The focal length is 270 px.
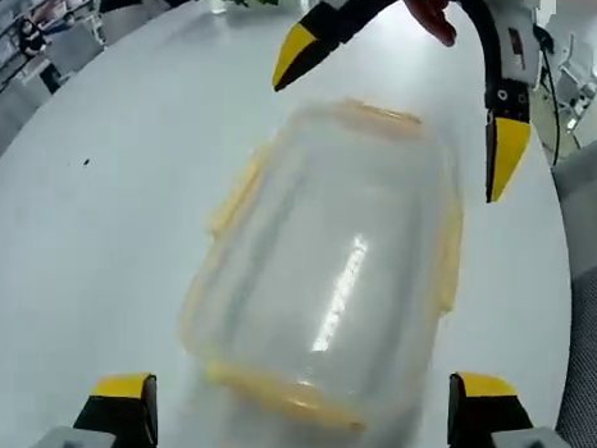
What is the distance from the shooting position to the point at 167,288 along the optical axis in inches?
7.53

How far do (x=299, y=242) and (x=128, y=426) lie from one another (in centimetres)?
16.6

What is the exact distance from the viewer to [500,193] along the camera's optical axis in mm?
118

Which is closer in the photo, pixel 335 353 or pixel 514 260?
pixel 335 353

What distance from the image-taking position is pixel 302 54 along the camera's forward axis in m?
0.158

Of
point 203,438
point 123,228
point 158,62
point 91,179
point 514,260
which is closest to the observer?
point 203,438

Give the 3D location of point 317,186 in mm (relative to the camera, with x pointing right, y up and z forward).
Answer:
(15, 32, 230)

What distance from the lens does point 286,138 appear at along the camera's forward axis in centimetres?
26.3

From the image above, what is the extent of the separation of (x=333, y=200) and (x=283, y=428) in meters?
0.175

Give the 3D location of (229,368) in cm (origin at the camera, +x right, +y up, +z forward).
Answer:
(-4.7, -9.5, 15.9)

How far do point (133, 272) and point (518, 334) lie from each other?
1.066 ft

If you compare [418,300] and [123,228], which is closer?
[418,300]

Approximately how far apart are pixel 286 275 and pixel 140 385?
12.7cm

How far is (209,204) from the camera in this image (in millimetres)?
228

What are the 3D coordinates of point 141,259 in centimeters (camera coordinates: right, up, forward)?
(-13.6, -2.7, 20.6)

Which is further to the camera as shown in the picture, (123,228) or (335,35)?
(123,228)

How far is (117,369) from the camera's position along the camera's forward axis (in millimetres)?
158

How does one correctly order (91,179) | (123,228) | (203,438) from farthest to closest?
(91,179), (123,228), (203,438)

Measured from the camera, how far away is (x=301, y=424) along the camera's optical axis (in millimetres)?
138

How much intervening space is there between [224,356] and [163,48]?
0.660 metres

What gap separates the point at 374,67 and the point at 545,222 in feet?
1.008

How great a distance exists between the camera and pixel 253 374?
0.157 metres

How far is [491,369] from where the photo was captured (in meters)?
0.141
